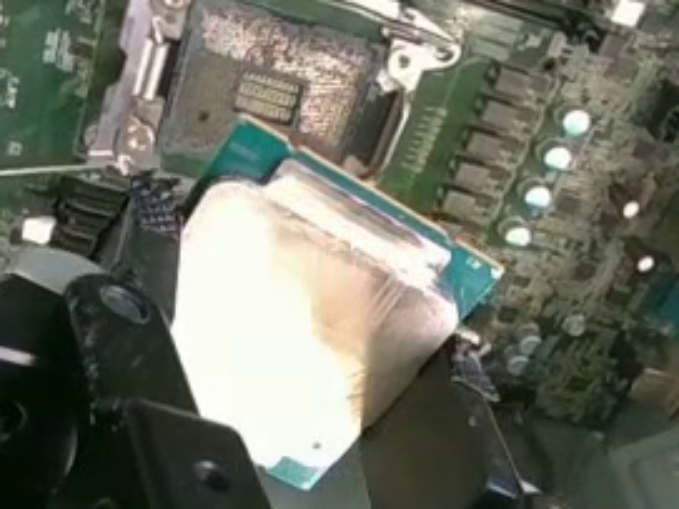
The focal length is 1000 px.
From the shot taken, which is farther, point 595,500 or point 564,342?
point 564,342

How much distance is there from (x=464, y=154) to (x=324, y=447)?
0.631 feet

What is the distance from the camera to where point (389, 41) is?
12.05 inches

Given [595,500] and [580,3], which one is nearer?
[580,3]

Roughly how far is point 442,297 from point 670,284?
23.0 centimetres

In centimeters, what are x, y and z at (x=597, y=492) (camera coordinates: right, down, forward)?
(8.4, 7.8, 32.8)

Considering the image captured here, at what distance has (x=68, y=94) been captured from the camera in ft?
1.008

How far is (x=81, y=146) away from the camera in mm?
315

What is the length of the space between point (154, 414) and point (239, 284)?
0.169 feet

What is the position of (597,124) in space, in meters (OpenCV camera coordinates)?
(0.079, -0.039, 0.326)

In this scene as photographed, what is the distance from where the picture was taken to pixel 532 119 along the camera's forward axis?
0.324 m

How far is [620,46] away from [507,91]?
0.034 m

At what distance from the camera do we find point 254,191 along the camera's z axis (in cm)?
13.7

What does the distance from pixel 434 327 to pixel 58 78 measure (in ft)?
0.654

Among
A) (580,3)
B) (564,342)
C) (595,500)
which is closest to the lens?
(580,3)

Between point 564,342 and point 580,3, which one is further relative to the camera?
point 564,342

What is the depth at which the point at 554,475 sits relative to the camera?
0.350m

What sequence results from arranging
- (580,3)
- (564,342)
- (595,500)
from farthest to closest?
(564,342), (595,500), (580,3)

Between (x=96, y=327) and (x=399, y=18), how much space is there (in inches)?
8.62

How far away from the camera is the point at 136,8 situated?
0.946 feet

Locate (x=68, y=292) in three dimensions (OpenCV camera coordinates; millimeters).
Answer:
(-30, 4, 109)

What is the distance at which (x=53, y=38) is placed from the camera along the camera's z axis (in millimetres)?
299

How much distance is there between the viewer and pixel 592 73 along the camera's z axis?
0.318 meters
